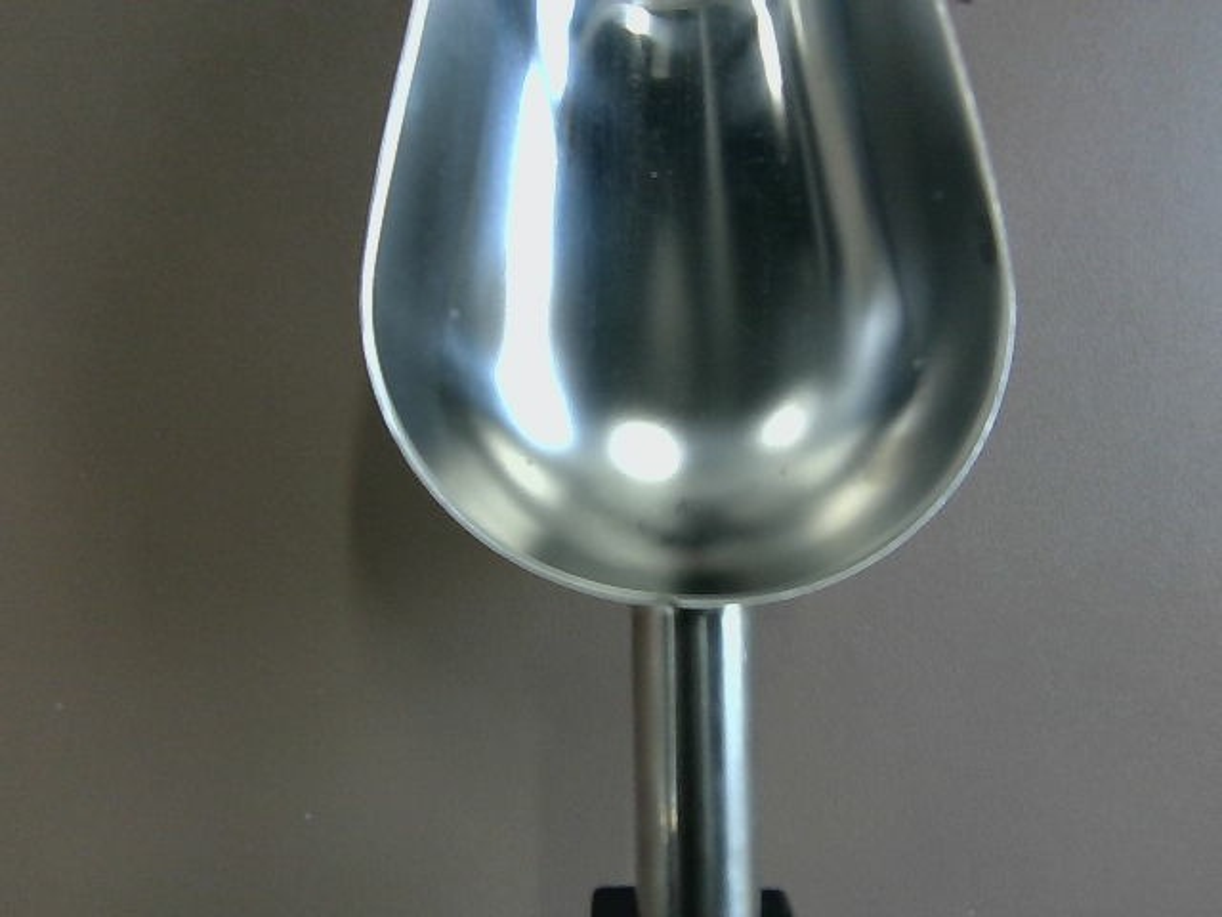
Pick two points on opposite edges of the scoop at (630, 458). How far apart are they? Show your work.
Actual size: about 8.4 cm
Edge pixels: (407, 458), (972, 458)
Size in pixels = 972 - 407 = 565 px
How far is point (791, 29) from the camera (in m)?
0.160
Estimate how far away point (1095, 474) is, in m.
0.197
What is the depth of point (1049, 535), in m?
0.197
